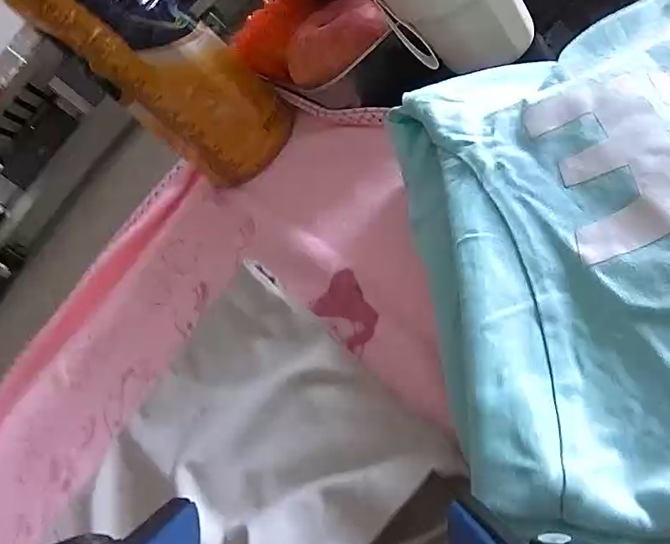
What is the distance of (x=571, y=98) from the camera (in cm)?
22.4

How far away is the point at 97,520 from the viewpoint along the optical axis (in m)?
0.324

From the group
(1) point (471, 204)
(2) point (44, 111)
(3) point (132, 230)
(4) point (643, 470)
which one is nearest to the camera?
(4) point (643, 470)

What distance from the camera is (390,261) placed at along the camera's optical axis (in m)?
0.304

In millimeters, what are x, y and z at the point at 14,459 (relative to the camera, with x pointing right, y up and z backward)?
(-276, -153, -467)

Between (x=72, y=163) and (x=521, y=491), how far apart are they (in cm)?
231.2

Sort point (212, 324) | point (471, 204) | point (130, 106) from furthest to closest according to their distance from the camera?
point (130, 106) > point (212, 324) > point (471, 204)

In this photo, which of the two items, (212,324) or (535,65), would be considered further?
(212,324)

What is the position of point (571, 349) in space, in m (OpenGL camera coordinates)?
(0.072, -0.022, -0.180)

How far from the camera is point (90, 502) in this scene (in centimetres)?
34.2

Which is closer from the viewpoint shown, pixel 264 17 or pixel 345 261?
pixel 345 261

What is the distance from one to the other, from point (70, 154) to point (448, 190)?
2.155m

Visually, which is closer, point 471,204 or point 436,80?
point 471,204

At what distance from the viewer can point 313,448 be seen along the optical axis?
25.3cm

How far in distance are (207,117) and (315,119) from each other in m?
0.078

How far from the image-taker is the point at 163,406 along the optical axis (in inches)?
13.48

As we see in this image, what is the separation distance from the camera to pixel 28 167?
6.856ft

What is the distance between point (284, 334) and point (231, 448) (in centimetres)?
6.2

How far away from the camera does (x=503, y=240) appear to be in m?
0.210

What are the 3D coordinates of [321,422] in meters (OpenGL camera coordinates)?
(-0.006, -0.063, -0.257)

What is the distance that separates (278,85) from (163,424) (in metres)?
0.263

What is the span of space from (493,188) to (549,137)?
3.0cm

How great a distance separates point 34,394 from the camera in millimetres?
507
